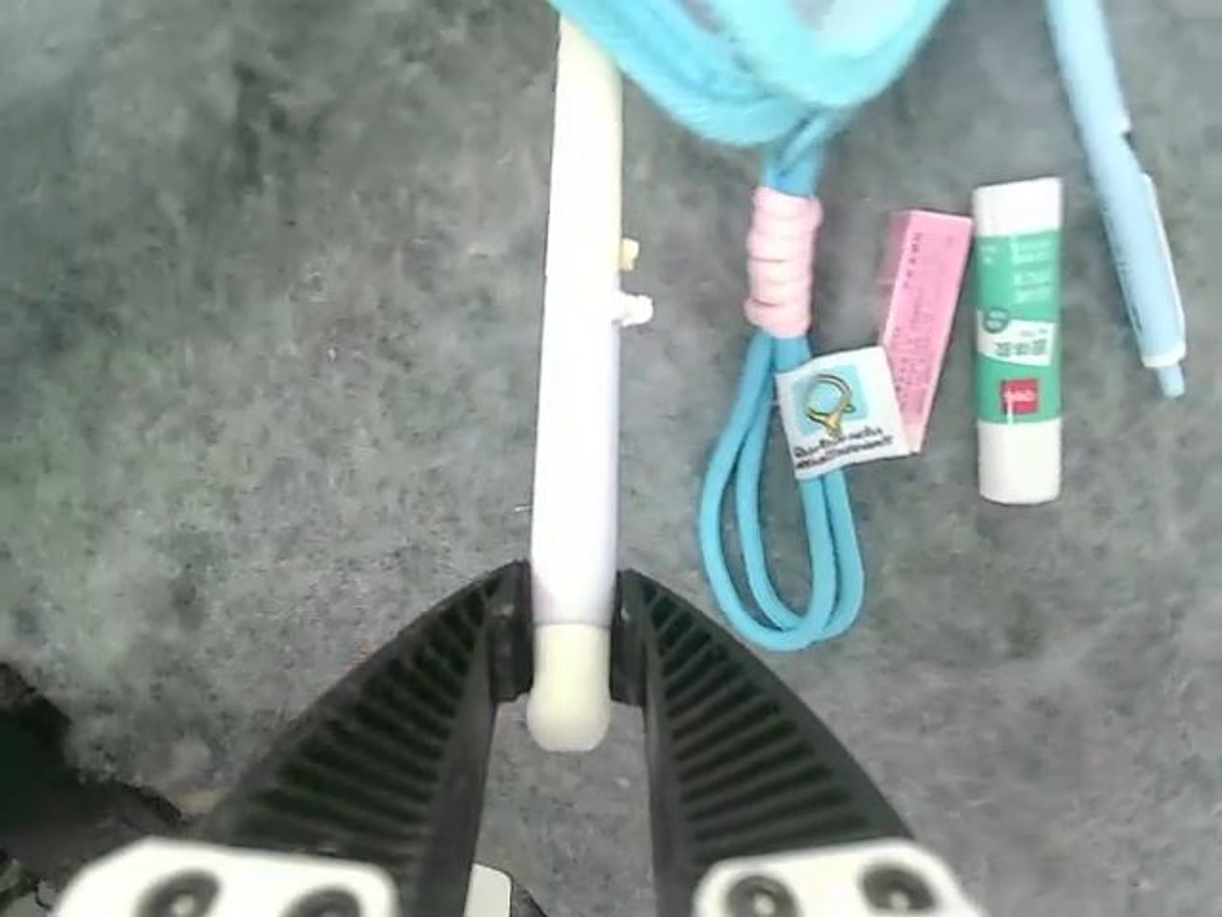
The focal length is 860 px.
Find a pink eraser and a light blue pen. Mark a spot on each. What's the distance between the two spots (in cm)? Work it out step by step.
Pink eraser: pixel (921, 325), depth ≈ 21.3 cm
Light blue pen: pixel (1112, 172), depth ≈ 21.7 cm
Gap in the image plane ≈ 6.3 cm
Depth gap = 21.7 - 21.3 = 0.4 cm
Total distance = sqrt(gap in the image plane^2 + depth gap^2) = sqrt(6.3^2 + 0.4^2) = 6.3 cm
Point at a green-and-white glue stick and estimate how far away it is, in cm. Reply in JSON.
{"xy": [1016, 335], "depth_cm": 21.4}
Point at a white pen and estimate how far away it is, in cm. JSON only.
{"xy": [577, 344], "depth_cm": 13.9}
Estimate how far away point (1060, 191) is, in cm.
22.4
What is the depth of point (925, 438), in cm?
23.6
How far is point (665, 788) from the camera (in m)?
0.09
